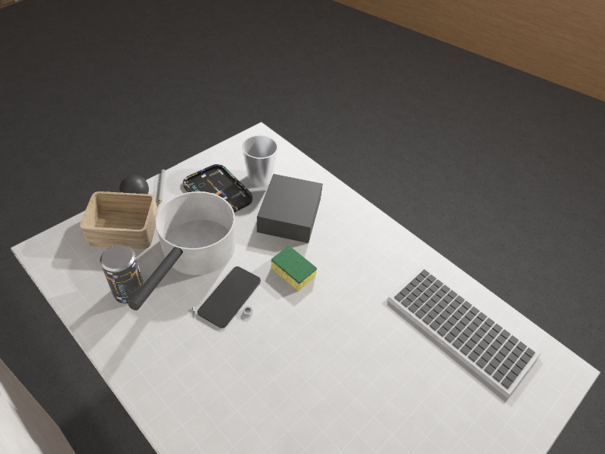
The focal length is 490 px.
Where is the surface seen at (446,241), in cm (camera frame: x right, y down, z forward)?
(69.4, 7.1, 236.5)

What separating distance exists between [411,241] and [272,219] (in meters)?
0.344

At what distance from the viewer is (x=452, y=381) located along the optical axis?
0.967 metres

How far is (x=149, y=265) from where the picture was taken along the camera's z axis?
43.22 inches

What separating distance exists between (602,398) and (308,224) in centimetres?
152.3

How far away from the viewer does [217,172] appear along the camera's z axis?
1307 millimetres

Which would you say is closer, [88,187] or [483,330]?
[483,330]

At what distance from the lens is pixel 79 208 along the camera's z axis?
2.339m

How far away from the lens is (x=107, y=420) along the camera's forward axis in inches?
67.27

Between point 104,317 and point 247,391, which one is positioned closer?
point 247,391

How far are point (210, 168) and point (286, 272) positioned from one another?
406 mm

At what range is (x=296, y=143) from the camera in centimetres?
277.2

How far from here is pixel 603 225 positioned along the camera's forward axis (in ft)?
8.252

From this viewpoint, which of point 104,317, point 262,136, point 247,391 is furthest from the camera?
point 262,136

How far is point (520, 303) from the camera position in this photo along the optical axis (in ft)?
7.075

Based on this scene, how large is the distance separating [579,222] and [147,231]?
226.5 cm

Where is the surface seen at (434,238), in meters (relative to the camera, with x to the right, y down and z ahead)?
(0.638, 0.057, 2.372)
